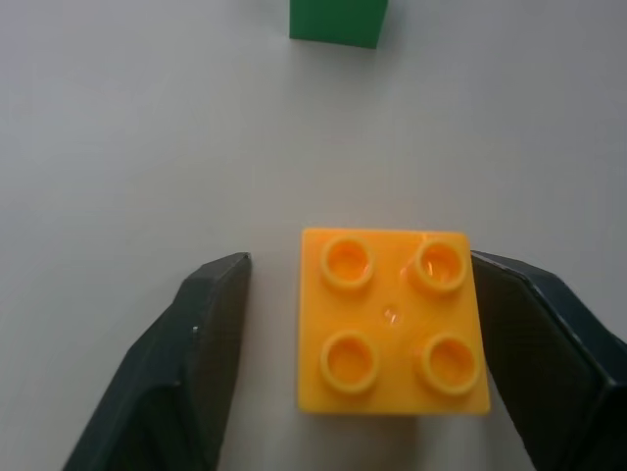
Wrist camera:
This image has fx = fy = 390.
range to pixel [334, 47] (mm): 135
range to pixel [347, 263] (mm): 80
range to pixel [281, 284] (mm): 103
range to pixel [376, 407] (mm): 71
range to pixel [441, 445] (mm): 87
